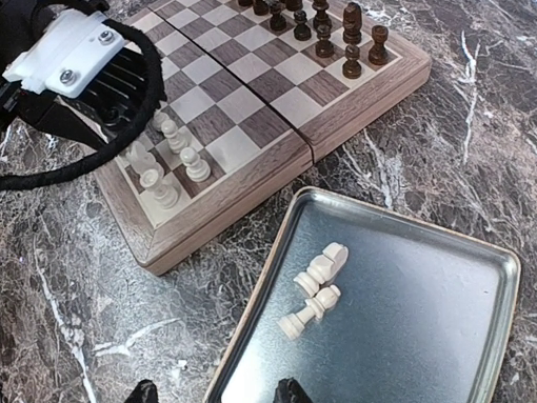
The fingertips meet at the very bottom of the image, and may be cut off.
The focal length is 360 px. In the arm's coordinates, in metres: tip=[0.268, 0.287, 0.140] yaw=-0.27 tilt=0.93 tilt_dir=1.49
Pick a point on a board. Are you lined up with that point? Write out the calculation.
Board: pixel (263, 106)
Spot straight below the gripper: (267, 386)
Gap right in the picture ≈ 0.011 m
Gap up in the picture ≈ 0.196 m
Picture right, in the arm's axes = (cos(yaw), sin(yaw)) = (cos(-0.27), sin(-0.27)) = (0.964, -0.267)
Picture up, in the arm's axes = (-sin(yaw), cos(yaw)) = (0.267, 0.964)
Move = gap right * picture right + gap up * picture up = 0.011 * (0.964, -0.267) + 0.196 * (0.267, 0.964) = (0.063, 0.186) m
Target = tip + move = (0.268, 0.287) + (0.063, 0.186) = (0.331, 0.473) m
Length of the move = sqrt(0.063^2 + 0.186^2) = 0.196 m
Lined up (within 0.02 m)? 0.196 >= 0.02, so no
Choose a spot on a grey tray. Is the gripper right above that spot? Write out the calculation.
Grey tray: pixel (401, 362)
Spot straight below the gripper: (267, 386)
Gap right in the picture ≈ 0.085 m
Gap up in the picture ≈ 0.007 m
Picture right, in the arm's axes = (cos(yaw), sin(yaw)) = (cos(-0.27), sin(-0.27)) = (0.964, -0.267)
Picture up, in the arm's axes = (-sin(yaw), cos(yaw)) = (0.267, 0.964)
Move = gap right * picture right + gap up * picture up = 0.085 * (0.964, -0.267) + 0.007 * (0.267, 0.964) = (0.084, -0.016) m
Target = tip + move = (0.268, 0.287) + (0.084, -0.016) = (0.352, 0.271) m
Length of the move = sqrt(0.084^2 + (-0.016)^2) = 0.086 m
Lined up (within 0.02 m)? 0.086 >= 0.02, so no
